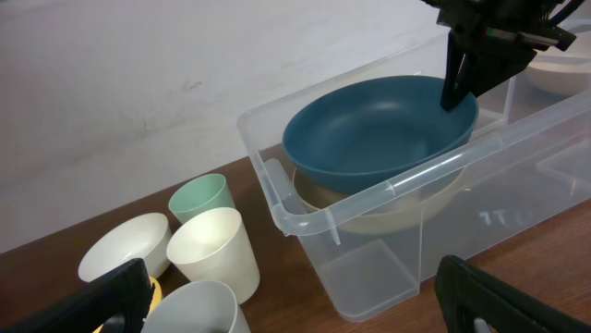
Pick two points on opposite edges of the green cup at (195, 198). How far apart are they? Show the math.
Actual span ≈ 8.1 cm
Endpoints: (168, 207), (228, 188)
Span in the image = sqrt((228 - 168)^2 + (207 - 188)^2) = 63 px
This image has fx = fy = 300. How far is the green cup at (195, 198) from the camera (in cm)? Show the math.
Depth = focal length * actual span / span in the image = 300 * 8.1 / 63 = 38.6 cm
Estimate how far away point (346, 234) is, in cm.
20.5
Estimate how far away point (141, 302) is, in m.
0.09
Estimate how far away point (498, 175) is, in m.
0.23
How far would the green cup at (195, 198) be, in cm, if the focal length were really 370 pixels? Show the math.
Depth = focal length * actual span / span in the image = 370 * 8.1 / 63 = 47.6 cm
